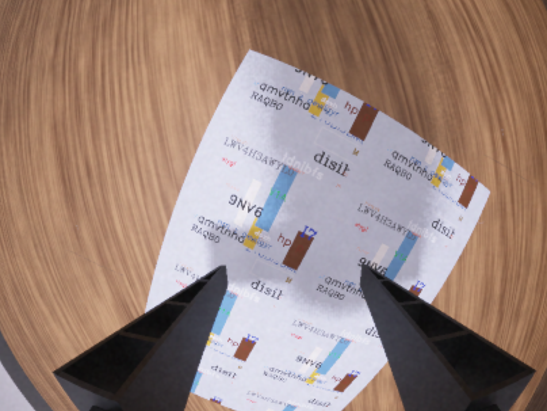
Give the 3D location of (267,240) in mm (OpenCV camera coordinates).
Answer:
(-4, 23, 168)

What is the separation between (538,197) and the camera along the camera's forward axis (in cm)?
14.2

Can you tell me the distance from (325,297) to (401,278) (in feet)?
0.193

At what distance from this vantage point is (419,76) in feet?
0.468

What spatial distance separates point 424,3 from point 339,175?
16.5 centimetres

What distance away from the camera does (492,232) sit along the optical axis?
0.501 ft

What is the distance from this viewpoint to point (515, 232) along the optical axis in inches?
5.91

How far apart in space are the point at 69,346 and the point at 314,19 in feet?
1.379

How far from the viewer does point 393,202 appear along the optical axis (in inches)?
6.19

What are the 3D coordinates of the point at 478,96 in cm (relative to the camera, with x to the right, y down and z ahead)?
(15.7, -8.8, 13.9)

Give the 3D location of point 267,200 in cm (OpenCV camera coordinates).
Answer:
(-0.4, -0.4, 16.4)

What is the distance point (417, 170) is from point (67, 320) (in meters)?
0.375

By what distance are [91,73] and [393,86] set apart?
242 millimetres

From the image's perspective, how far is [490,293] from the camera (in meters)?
0.160

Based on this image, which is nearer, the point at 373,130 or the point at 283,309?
the point at 373,130

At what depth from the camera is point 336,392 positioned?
7.29 inches

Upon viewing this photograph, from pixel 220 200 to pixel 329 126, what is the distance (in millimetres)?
86

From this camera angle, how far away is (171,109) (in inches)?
6.32

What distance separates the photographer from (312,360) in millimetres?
180
